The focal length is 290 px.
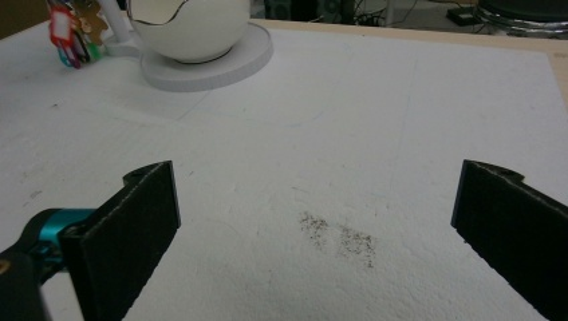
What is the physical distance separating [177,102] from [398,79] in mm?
232

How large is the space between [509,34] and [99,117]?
1063 millimetres

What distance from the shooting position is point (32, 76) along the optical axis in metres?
0.39

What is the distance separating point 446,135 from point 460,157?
0.082 ft

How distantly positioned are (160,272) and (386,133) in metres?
0.20

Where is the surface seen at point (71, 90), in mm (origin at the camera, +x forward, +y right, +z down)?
(352, -258, -85)

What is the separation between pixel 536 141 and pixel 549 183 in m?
0.04

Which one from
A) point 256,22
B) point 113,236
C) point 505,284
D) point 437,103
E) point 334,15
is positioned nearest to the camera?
point 113,236

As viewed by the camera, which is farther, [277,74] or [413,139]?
[277,74]

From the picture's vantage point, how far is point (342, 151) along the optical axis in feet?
0.77

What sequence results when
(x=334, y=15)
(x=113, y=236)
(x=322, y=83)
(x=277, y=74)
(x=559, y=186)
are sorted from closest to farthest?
(x=113, y=236)
(x=559, y=186)
(x=322, y=83)
(x=277, y=74)
(x=334, y=15)

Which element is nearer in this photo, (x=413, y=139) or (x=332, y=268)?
(x=332, y=268)

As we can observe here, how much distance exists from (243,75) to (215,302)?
0.791 ft

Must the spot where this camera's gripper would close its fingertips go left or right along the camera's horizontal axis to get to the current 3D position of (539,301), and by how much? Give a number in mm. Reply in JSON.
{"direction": "right", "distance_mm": 50}

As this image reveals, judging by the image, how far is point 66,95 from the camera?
343mm

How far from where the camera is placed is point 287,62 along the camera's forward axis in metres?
0.35

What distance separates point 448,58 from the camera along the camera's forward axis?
318mm

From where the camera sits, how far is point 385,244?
0.18 meters

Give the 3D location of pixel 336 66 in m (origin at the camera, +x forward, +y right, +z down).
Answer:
(0.329, 0.060, -0.106)

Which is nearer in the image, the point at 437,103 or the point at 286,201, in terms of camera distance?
the point at 286,201

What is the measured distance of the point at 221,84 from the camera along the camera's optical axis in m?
0.32

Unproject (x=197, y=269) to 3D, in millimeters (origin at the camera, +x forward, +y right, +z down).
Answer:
(176, -52, 66)

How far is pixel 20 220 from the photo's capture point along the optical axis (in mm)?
215

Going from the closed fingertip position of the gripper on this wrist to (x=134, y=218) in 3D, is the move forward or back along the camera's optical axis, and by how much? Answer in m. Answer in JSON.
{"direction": "back", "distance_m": 0.043}

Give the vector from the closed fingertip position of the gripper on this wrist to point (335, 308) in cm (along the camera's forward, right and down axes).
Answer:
(4.1, 1.8, 7.2)

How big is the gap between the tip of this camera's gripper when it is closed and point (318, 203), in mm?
92

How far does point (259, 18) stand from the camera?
2.30 metres
